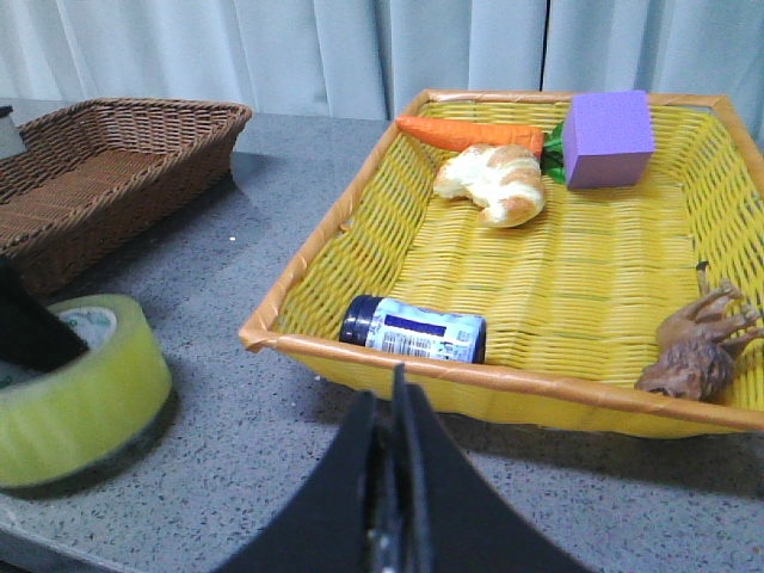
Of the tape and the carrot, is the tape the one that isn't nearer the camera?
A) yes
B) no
B
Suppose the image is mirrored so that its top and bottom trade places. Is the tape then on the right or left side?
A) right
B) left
B
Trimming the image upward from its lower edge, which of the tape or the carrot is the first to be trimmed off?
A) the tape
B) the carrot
A
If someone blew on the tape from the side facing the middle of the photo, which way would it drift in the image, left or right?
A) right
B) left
B
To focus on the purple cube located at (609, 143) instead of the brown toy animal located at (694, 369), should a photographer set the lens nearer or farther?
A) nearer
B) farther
B
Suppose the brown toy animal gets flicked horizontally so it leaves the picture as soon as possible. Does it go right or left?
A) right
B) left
A
